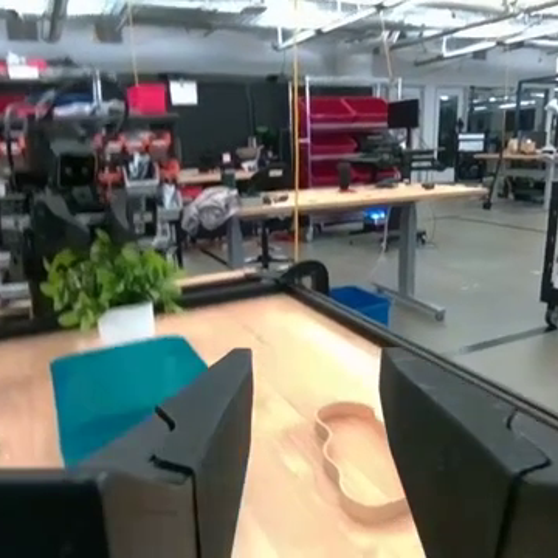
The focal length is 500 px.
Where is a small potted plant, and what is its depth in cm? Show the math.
Position in the image: (106, 285)
Edge pixels: (97, 325), (128, 243)
Apparent span = √((128 − 97)² + (325 − 243)²) = 88 px
Physical span ≈ 10.1 cm
Distance = focal length × physical span / apparent span = 500 × 10.1 / 88 = 57.4 cm
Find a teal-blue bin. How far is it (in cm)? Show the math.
Position in the image: (117, 380)
Edge pixels: (58, 416), (180, 337)
Apparent span = √((180 − 58)² + (416 − 337)²) = 145 px
Physical span ≈ 13.6 cm
Distance = focal length × physical span / apparent span = 500 × 13.6 / 145 = 46.9 cm
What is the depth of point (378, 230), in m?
5.225
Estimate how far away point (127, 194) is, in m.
0.596
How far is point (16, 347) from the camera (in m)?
0.670
